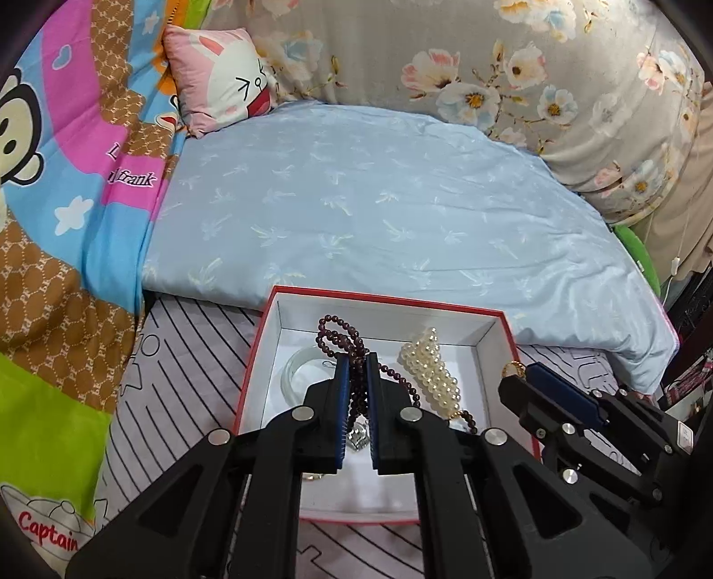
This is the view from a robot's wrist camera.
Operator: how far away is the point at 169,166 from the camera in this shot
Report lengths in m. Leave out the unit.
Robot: 0.384
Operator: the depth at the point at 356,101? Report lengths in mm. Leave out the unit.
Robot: 771
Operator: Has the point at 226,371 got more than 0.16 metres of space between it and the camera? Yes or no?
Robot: Yes
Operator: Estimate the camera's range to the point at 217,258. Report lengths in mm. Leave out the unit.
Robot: 279
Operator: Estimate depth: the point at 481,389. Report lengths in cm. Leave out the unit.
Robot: 26.0
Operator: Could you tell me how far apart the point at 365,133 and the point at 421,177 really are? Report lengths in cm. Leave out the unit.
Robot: 25.9
